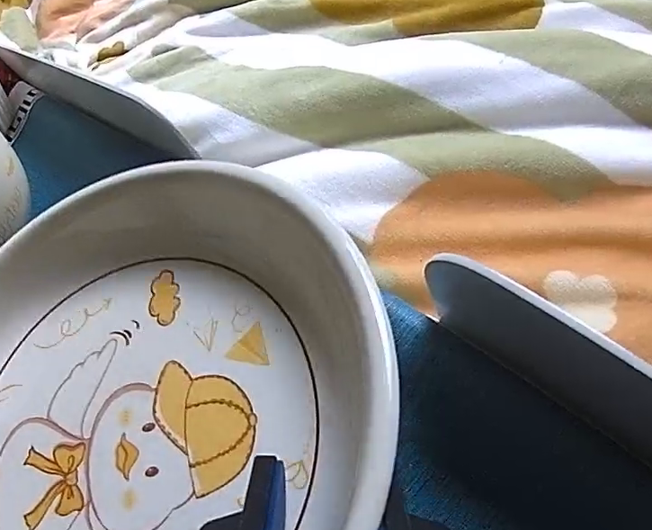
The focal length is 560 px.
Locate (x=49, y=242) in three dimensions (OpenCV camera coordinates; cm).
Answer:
(-9.8, -1.0, 17.9)

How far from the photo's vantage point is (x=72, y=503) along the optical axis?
13.8cm

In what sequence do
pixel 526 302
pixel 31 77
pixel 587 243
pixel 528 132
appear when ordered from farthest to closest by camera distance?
pixel 528 132, pixel 587 243, pixel 31 77, pixel 526 302

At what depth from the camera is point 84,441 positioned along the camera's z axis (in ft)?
0.490

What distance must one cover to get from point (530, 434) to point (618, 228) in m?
0.266

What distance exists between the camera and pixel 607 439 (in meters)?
0.111

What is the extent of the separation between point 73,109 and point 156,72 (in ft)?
1.177

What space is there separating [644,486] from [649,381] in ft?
0.117

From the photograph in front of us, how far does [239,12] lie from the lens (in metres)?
0.597

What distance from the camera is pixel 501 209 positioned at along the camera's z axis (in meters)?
0.363

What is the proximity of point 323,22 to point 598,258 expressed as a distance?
375 mm

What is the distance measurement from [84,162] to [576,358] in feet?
0.719

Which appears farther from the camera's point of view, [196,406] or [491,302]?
[196,406]

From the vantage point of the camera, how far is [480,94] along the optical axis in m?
0.400

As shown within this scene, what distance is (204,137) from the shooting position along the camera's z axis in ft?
1.579

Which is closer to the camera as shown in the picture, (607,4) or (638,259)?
(638,259)

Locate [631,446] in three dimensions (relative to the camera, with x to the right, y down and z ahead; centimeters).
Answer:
(7.0, 3.9, 10.7)

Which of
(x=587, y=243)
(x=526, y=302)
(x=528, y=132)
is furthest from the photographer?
(x=528, y=132)

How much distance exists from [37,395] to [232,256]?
82 millimetres

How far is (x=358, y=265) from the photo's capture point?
0.125 m

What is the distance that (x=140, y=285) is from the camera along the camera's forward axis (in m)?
0.177

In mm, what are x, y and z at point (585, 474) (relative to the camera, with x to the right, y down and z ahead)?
(60, 46, 110)

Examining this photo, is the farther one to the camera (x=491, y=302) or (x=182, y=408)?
(x=182, y=408)
